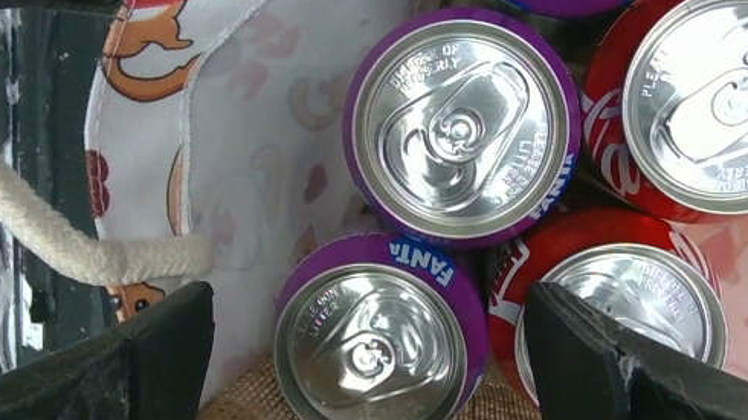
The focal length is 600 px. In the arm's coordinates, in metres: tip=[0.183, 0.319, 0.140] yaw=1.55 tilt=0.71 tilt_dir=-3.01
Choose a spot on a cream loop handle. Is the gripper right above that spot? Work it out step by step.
Cream loop handle: at (92, 261)
Spot straight below the gripper: (378, 277)
Error right in the picture ≈ -0.056 m
Error up in the picture ≈ 0.014 m
Picture right, in the arm's axes = (cos(yaw), sin(yaw)) = (cos(1.55), sin(1.55)) = (0.021, 1.000)
Picture up, in the arm's axes = (-sin(yaw), cos(yaw)) = (-1.000, 0.021)
Move = error right × picture right + error up × picture up = -0.056 × (0.021, 1.000) + 0.014 × (-1.000, 0.021) = (-0.015, -0.056) m
Target = tip + move = (0.183, 0.319) + (-0.015, -0.056) = (0.168, 0.263) m
Distance to move = √((-0.015)² + (-0.056)²) = 0.058 m
Lined up (within 0.02 m)? 0.058 ≥ 0.02, so no
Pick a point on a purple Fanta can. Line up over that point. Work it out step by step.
Purple Fanta can: at (380, 339)
Spot straight below the gripper: (378, 277)
Error right in the picture ≈ 0.000 m
Error up in the picture ≈ -0.017 m
Picture right, in the arm's axes = (cos(yaw), sin(yaw)) = (cos(1.55), sin(1.55)) = (0.021, 1.000)
Picture up, in the arm's axes = (-sin(yaw), cos(yaw)) = (-1.000, 0.021)
Move = error right × picture right + error up × picture up = 0.000 × (0.021, 1.000) + (-0.017) × (-1.000, 0.021) = (0.017, 0.000) m
Target = tip + move = (0.183, 0.319) + (0.017, 0.000) = (0.200, 0.319) m
Distance to move = √(0.017² + 0.000²) = 0.017 m
Lined up already (within 0.02 m)? 0.017 < 0.02, so yes
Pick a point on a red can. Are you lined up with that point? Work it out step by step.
Red can: at (722, 87)
Spot straight below the gripper: (378, 277)
Error right in the picture ≈ 0.082 m
Error up in the picture ≈ 0.051 m
Picture right, in the arm's axes = (cos(yaw), sin(yaw)) = (cos(1.55), sin(1.55)) = (0.021, 1.000)
Picture up, in the arm's axes = (-sin(yaw), cos(yaw)) = (-1.000, 0.021)
Move = error right × picture right + error up × picture up = 0.082 × (0.021, 1.000) + 0.051 × (-1.000, 0.021) = (-0.049, 0.083) m
Target = tip + move = (0.183, 0.319) + (-0.049, 0.083) = (0.134, 0.402) m
Distance to move = √((-0.049)² + 0.083²) = 0.096 m
Lined up (within 0.02 m)? 0.096 ≥ 0.02, so no
